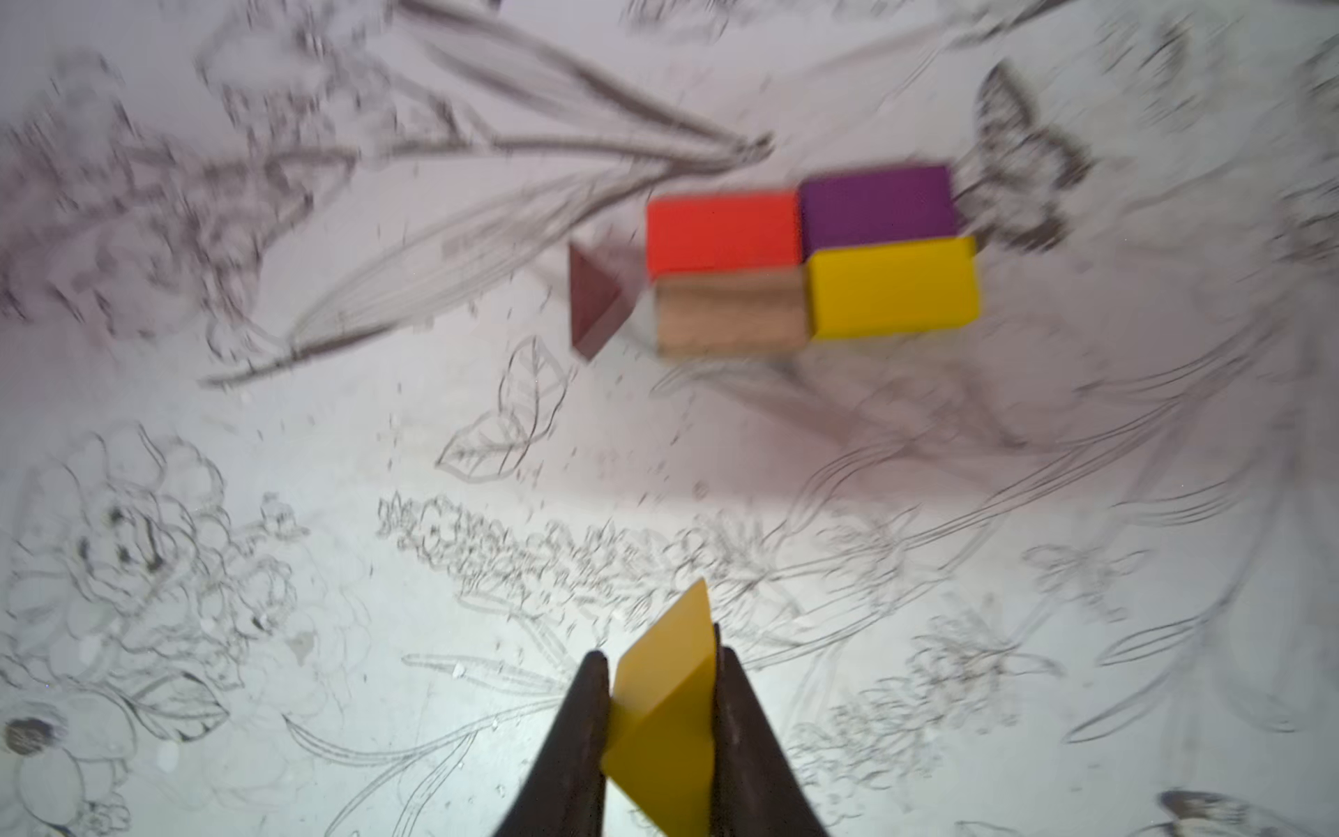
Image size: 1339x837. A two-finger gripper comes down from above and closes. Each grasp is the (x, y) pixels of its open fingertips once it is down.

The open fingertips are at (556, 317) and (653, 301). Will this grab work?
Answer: Yes

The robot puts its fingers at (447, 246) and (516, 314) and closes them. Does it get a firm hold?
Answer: No

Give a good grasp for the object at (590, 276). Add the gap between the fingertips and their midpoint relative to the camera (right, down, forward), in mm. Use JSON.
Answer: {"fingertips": [[558, 315], [656, 311]], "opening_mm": 41, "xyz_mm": [-22, -38, 198]}

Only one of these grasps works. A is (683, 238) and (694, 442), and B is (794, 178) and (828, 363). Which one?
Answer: B

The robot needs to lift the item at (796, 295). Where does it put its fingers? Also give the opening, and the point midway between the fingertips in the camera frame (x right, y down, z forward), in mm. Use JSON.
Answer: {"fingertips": [[786, 168], [815, 381]], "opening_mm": 87, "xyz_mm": [60, -54, 197]}

